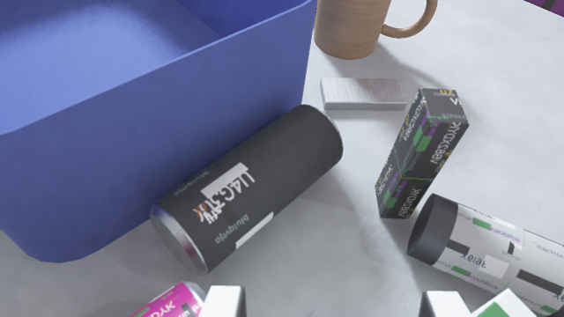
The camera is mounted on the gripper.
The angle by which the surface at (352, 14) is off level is 89 deg.
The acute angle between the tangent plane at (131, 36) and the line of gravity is 90 deg.
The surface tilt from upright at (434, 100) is 90 deg.
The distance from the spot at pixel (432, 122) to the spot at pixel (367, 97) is 14.9 cm.
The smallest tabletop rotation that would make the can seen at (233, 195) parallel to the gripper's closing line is 48 deg.
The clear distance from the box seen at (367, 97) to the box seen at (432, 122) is 8.3 cm.
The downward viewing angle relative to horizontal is 52 deg.
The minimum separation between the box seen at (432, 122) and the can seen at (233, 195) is 3.0 cm.
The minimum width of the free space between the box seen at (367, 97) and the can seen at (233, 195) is 4.6 cm.
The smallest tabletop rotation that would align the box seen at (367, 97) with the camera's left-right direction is 4 deg.
